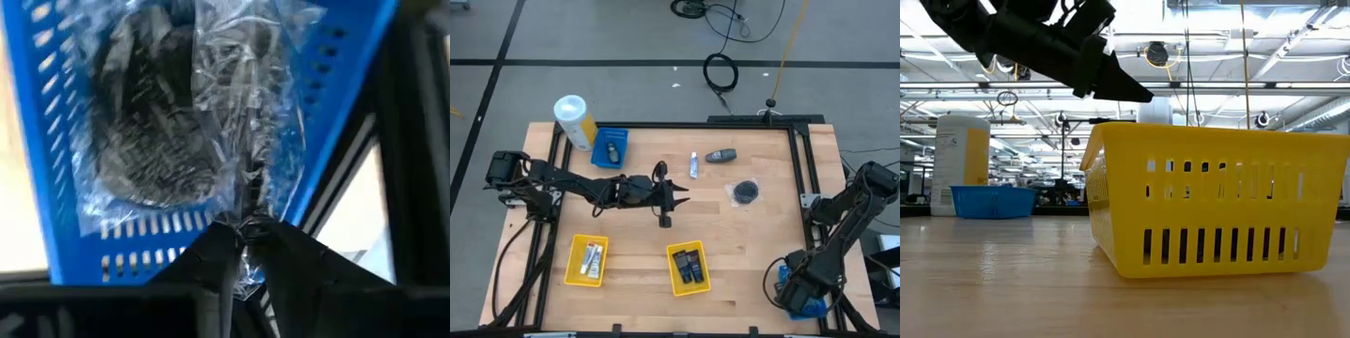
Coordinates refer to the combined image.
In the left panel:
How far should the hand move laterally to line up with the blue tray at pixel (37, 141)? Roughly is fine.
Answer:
Close to 6 centimeters to the left.
